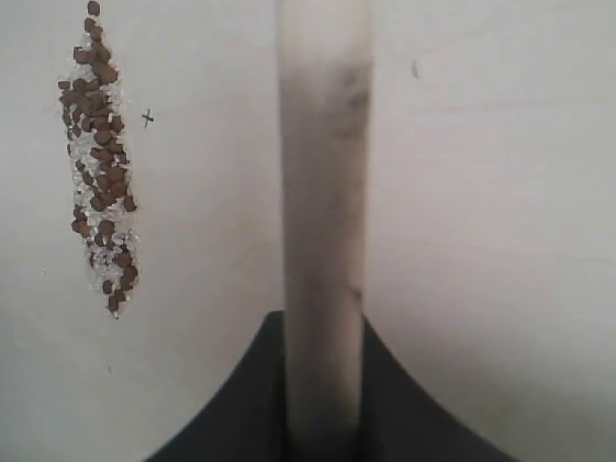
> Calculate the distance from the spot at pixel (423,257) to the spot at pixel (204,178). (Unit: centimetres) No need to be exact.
Looks like 10 centimetres.
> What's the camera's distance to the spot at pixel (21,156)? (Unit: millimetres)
The depth is 360 millimetres.
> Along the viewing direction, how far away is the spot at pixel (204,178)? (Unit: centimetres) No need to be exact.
The depth is 22 centimetres.
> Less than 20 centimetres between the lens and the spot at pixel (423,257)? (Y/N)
Y
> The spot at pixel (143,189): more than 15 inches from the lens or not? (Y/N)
N
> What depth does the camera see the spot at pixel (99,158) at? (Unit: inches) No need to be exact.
Close to 11 inches.
